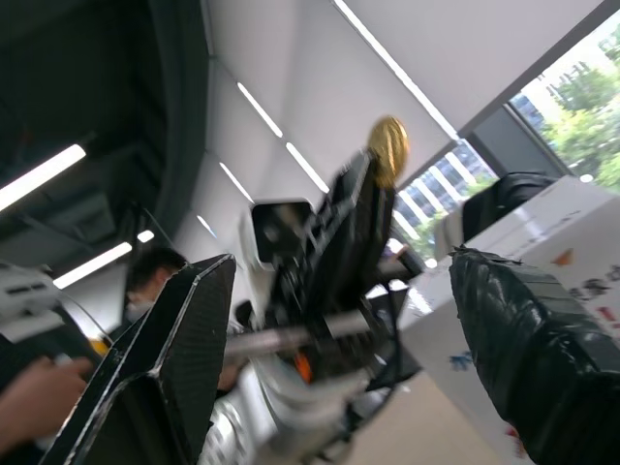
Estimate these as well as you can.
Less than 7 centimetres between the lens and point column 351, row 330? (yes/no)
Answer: No.
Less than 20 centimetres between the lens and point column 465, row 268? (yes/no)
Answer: Yes.
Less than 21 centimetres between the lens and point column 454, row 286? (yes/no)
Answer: Yes.
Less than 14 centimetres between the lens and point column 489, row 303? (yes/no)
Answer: Yes.
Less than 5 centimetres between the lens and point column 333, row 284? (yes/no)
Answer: No.
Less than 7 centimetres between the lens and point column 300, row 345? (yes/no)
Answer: No.
